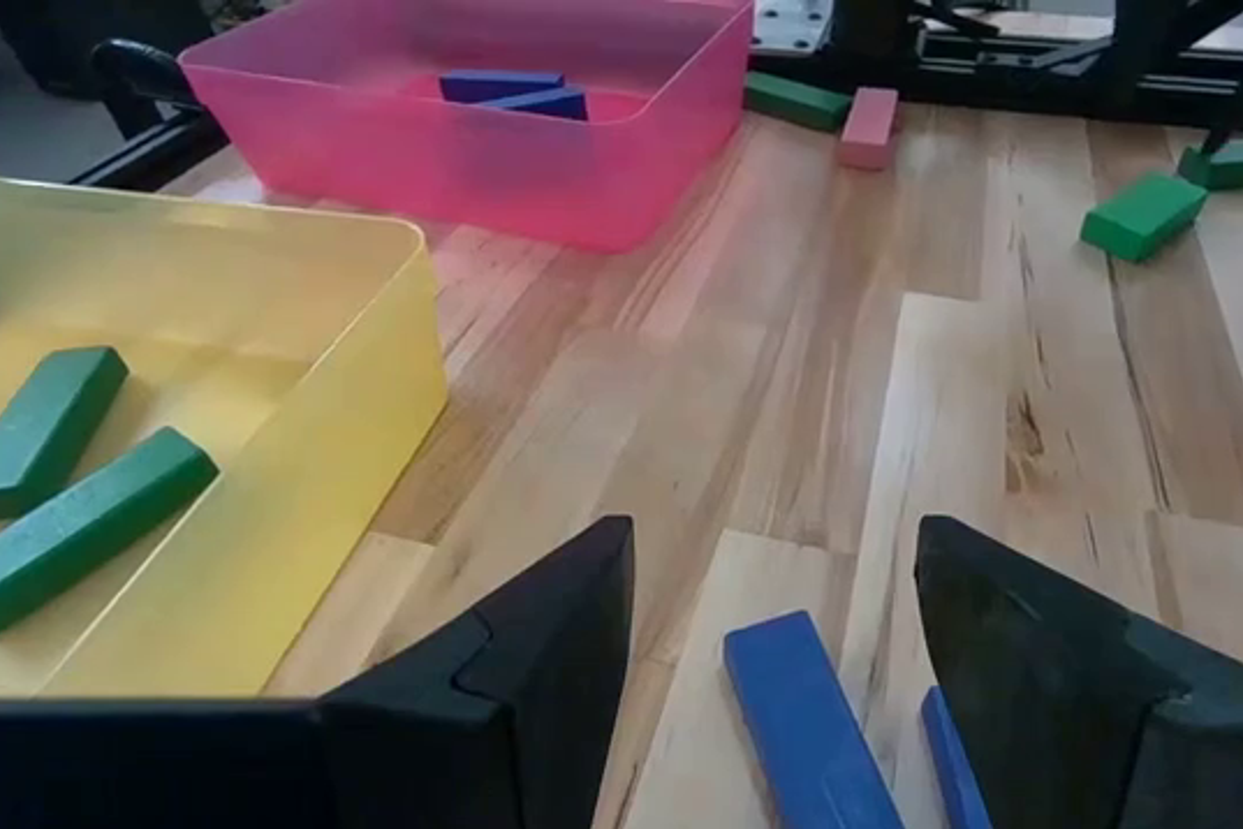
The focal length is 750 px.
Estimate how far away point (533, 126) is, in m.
0.319
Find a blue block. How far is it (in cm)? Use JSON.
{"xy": [832, 795], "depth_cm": 17.2}
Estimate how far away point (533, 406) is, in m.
0.287
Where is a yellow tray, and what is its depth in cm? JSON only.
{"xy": [260, 304], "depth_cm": 29.3}
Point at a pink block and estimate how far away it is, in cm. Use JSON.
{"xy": [866, 147], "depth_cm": 40.2}
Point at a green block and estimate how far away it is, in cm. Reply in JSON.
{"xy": [28, 563], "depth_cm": 22.1}
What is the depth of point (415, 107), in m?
0.331
